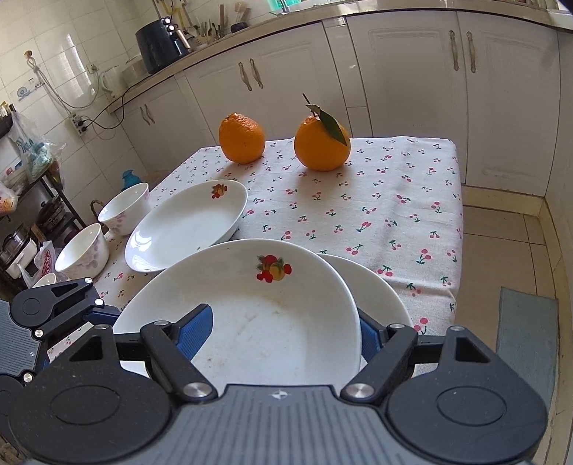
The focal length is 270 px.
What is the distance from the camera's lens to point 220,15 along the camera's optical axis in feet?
4.069

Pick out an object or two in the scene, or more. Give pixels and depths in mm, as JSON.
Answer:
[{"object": "cherry-print tablecloth", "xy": [380, 215], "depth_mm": 281}, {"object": "dark appliance", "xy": [158, 45], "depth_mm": 1098}, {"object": "leafy orange", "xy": [321, 143], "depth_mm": 348}]

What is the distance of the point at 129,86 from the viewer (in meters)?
1.449

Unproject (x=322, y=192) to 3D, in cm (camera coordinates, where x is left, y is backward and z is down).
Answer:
(-4.6, -35.1, -5.1)

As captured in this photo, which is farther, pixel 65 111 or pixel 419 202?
pixel 65 111

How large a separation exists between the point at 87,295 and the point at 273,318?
0.534 feet

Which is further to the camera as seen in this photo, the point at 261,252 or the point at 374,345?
the point at 261,252

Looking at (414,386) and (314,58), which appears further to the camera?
(314,58)

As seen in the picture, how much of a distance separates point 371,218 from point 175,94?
140.3 cm

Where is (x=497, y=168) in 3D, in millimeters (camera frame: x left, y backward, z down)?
(-803, -800, -254)

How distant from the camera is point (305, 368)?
131 millimetres

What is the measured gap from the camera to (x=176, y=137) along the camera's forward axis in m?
1.513

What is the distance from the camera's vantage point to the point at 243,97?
1.134 meters

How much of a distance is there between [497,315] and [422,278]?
691 mm

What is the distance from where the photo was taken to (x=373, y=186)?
0.333 meters

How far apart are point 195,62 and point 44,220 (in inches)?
48.04

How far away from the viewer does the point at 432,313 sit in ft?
0.611

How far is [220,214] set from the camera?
380 mm
